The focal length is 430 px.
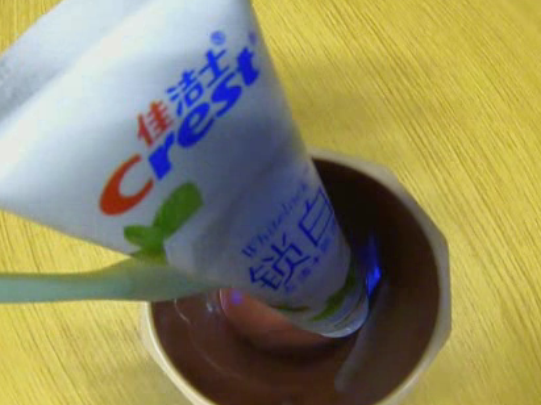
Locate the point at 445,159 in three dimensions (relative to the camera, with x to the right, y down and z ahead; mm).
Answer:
(142, -41, 320)

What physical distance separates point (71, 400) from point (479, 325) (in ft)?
0.961

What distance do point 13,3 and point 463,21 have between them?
1.440 feet

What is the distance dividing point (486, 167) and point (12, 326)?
1.322ft

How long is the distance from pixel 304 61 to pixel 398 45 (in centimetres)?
8.9

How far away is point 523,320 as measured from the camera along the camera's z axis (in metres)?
0.261

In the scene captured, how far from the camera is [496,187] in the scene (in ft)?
1.027

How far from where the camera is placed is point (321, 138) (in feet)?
1.056

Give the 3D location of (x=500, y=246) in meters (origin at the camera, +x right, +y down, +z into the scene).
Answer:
(0.177, 0.037, 0.289)

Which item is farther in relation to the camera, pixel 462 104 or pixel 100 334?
pixel 462 104

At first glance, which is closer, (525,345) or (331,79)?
(525,345)

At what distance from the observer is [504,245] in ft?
0.949

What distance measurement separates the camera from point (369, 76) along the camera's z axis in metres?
0.337

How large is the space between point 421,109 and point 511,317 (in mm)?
206

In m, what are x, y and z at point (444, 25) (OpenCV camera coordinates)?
(0.162, -0.196, 0.347)

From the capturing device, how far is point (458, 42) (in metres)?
0.348

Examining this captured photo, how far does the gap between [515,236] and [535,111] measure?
157 mm

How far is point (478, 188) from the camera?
12.23 inches

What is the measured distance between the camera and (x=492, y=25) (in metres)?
0.353

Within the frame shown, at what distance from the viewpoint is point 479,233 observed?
29.3cm
